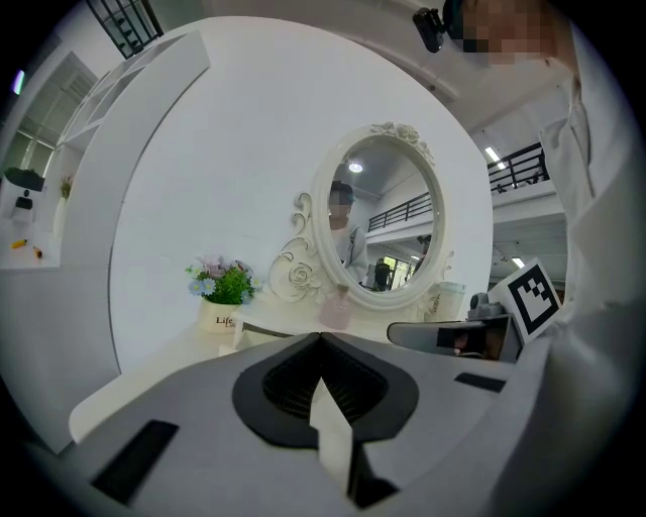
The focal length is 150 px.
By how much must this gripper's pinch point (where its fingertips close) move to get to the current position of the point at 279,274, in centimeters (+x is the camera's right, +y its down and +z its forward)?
(-12.0, -1.1, 28.3)

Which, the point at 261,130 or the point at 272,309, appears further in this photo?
the point at 261,130

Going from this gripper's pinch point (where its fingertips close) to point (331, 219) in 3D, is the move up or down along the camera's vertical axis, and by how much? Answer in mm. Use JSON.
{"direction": "up", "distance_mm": 168}

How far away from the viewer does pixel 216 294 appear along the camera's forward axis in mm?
303

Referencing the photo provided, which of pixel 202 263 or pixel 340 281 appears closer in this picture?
pixel 202 263

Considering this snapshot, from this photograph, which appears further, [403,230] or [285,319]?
[403,230]

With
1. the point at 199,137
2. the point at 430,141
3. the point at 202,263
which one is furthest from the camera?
the point at 430,141

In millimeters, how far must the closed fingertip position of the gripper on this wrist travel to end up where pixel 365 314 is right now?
376

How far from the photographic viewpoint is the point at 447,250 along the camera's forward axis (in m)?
0.485

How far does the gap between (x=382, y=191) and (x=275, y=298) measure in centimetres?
48.4

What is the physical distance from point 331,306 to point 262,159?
485 millimetres

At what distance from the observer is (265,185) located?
422 mm

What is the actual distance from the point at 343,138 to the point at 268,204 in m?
0.321

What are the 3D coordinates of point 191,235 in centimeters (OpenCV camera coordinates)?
(-40.4, -6.9, 38.6)

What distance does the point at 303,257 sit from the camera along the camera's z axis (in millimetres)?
412

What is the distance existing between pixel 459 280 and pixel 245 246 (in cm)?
82.4

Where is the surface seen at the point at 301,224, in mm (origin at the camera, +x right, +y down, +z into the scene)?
(-55, -91, 406)

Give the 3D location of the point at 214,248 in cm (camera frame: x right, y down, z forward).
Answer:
(-31.8, -2.7, 39.9)

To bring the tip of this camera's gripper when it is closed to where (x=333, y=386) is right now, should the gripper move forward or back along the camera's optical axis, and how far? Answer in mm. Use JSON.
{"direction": "back", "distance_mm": 26}

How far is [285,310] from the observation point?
0.378 m

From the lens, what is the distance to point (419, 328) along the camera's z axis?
0.447 ft

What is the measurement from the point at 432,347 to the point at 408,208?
514 millimetres

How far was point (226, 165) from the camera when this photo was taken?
1.316ft

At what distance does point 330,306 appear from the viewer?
351 millimetres

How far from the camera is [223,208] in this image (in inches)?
15.89

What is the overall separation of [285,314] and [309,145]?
1.699 ft

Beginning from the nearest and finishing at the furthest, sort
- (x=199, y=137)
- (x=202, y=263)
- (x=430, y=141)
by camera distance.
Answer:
(x=202, y=263), (x=199, y=137), (x=430, y=141)
